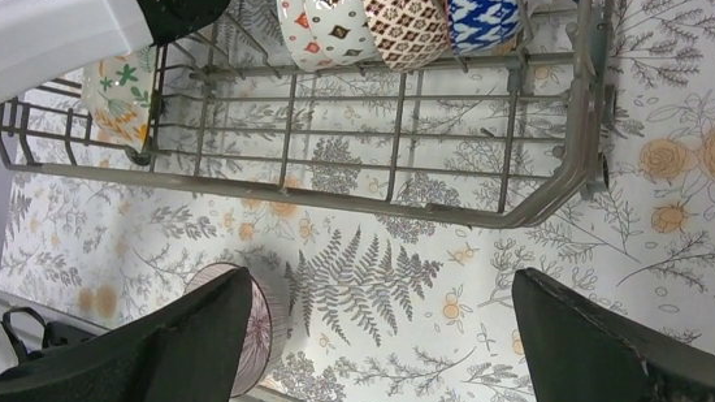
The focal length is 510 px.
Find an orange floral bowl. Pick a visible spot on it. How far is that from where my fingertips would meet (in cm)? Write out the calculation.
Where the fingertips would meet: at (381, 261), depth ≈ 14.9 cm
Orange floral bowl: at (117, 83), depth ≈ 43.4 cm
Forward = object depth − fingertip depth = 43.4 − 14.9 = 28.5 cm
Right of the fingertips ≈ -22.8 cm
Down from the fingertips ≈ -11.6 cm
Total distance = √(forward² + right² + down²) = √(28.5² + (-22.8)² + (-11.6)²) = 38.3 cm
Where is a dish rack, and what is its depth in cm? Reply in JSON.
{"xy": [363, 138], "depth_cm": 44.6}
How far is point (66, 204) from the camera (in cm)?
65.4
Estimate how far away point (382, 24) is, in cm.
30.9
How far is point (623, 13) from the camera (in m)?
0.355
